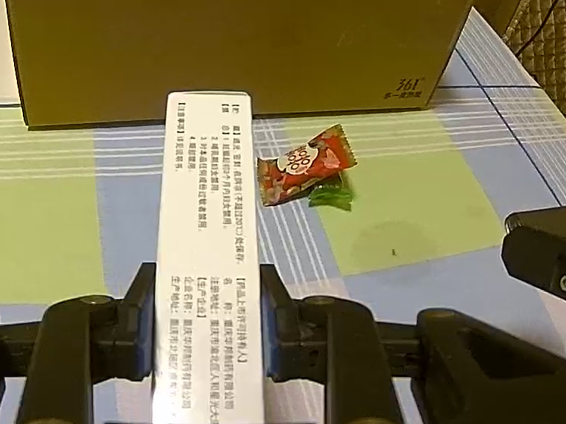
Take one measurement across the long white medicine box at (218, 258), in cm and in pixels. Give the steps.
Real size ≈ 2.5 cm
Edge pixels: (157, 258), (259, 258)
Size in pixels = 259 - 157 = 102 px
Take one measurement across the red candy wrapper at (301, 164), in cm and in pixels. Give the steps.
Real size ≈ 3.1 cm
Edge pixels: (294, 148), (313, 189)
Size in pixels = sqrt((313 - 294)^2 + (189 - 148)^2) = 45 px
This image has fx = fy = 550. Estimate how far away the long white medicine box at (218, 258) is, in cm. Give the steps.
Distance = focal length * real size / size in pixels = 550 * 2.5 / 102 = 13.5 cm
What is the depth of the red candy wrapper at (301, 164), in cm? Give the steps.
Distance = focal length * real size / size in pixels = 550 * 3.1 / 45 = 37.9 cm
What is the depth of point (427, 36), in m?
0.40
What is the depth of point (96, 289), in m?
0.31
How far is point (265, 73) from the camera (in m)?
0.40
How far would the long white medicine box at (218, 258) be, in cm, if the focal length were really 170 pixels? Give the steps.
Distance = focal length * real size / size in pixels = 170 * 2.5 / 102 = 4.2 cm
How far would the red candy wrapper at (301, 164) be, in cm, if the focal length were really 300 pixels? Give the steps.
Distance = focal length * real size / size in pixels = 300 * 3.1 / 45 = 20.7 cm
